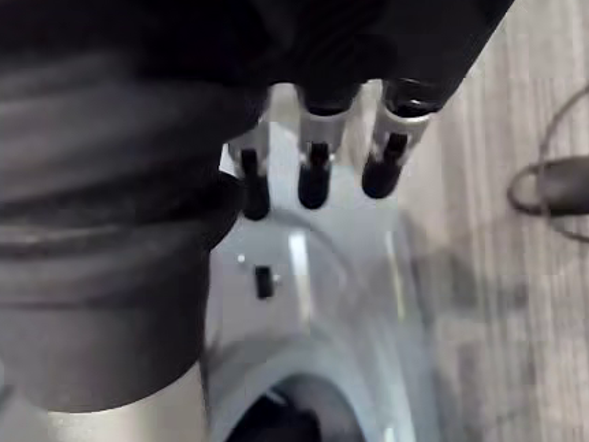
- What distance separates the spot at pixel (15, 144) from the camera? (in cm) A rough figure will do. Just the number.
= 4
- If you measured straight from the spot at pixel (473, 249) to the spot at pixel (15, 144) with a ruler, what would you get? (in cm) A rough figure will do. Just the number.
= 59
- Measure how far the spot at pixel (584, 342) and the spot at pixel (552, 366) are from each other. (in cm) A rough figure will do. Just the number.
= 5
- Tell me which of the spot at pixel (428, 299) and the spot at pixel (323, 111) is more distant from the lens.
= spot at pixel (428, 299)
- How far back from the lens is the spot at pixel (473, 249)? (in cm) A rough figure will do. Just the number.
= 56
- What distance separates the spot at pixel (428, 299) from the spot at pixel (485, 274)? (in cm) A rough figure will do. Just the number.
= 8
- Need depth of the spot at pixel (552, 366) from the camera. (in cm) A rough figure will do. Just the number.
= 52
